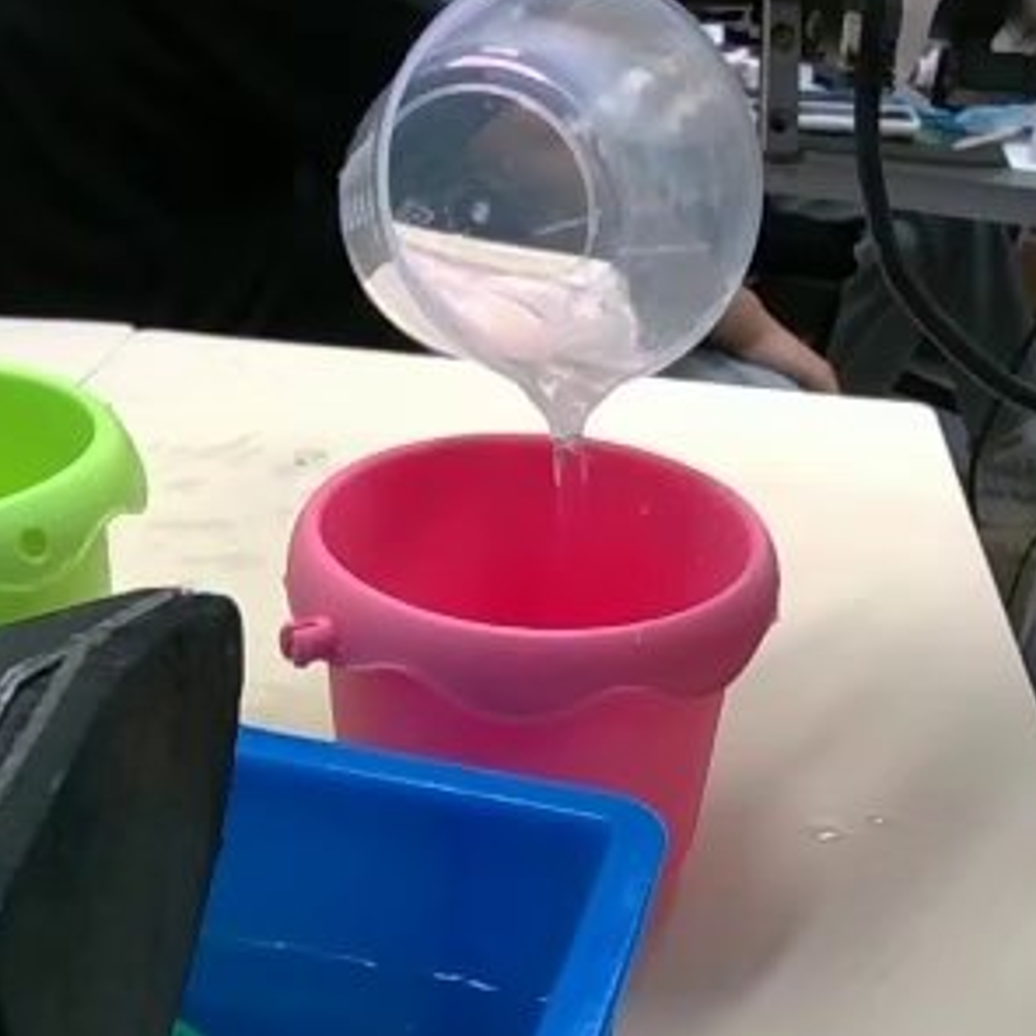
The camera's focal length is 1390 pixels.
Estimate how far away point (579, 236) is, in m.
0.347
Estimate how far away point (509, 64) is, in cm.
32.4
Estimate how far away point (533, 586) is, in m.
0.371
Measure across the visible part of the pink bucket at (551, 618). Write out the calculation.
True size ≈ 10.5 cm
Opposite edges: (301, 512), (723, 691)
Size in pixels = √((723 - 301)² + (691 - 512)²) = 458 px
